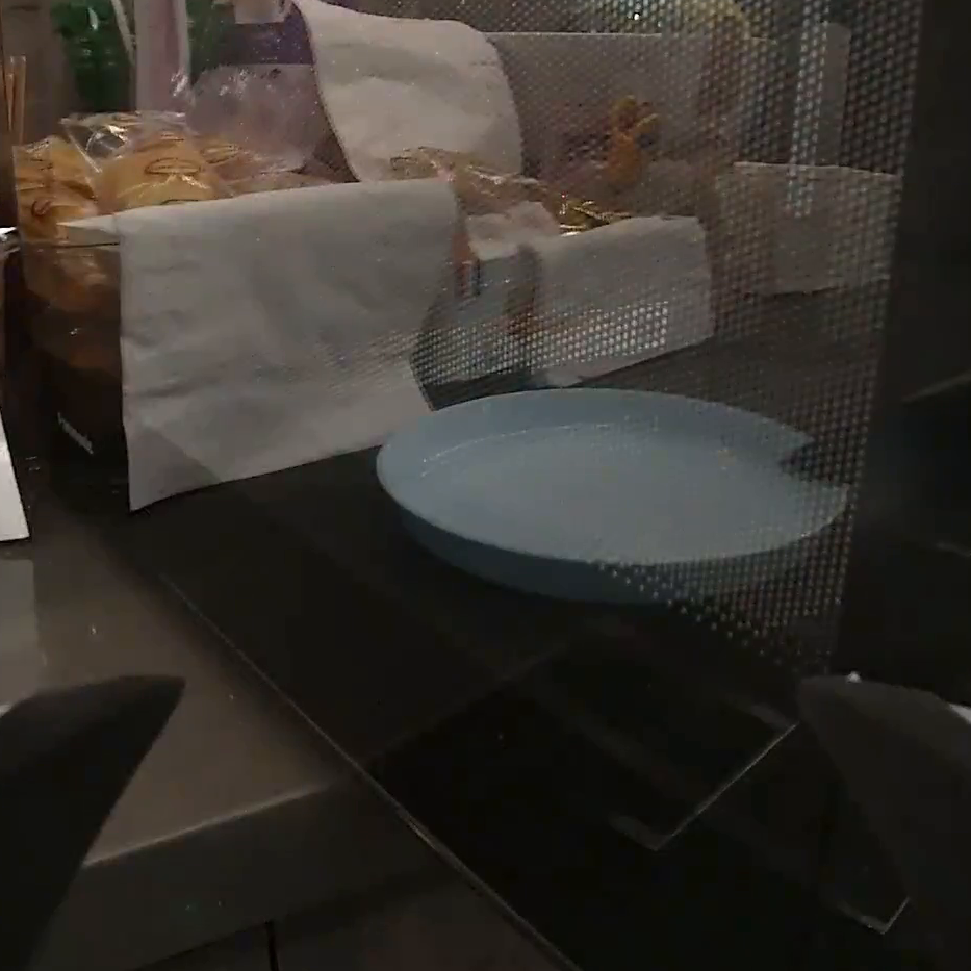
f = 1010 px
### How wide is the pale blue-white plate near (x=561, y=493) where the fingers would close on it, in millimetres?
~33 millimetres.

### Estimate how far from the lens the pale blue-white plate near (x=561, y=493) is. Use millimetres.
~166 millimetres.

